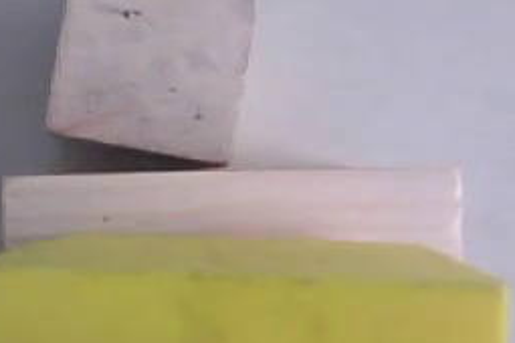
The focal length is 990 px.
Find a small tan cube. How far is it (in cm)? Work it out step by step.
Pixel: (154, 51)
Opposite edges: (60, 41), (243, 75)
Apparent span = √((243 − 60)² + (75 − 41)²) = 186 px
Actual span ≈ 3.8 cm
Distance from the camera = focal length × actual span / apparent span = 990 × 3.8 / 186 = 20.2 cm
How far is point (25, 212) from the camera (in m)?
0.17
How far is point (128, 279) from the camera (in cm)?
10.1
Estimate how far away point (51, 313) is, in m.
0.10
